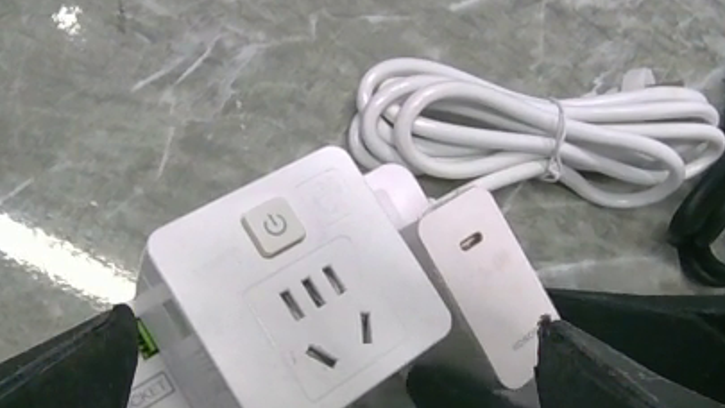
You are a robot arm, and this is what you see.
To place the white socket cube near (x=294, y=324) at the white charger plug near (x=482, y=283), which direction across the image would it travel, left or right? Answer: right
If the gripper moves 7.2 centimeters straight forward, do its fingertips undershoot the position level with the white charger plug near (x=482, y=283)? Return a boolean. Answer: false
